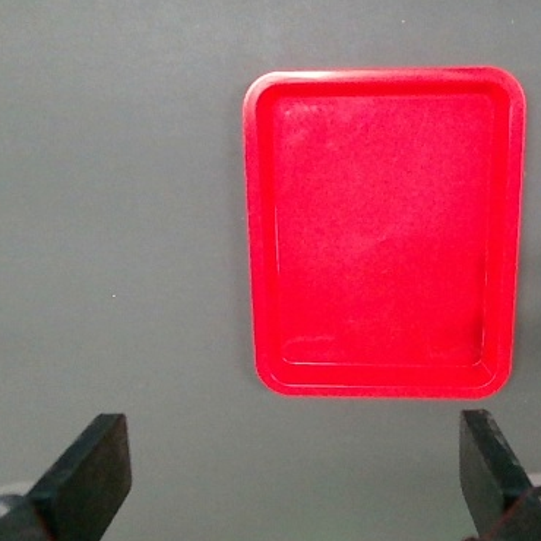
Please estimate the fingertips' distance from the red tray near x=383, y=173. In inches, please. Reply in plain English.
Looks like 16.9 inches.
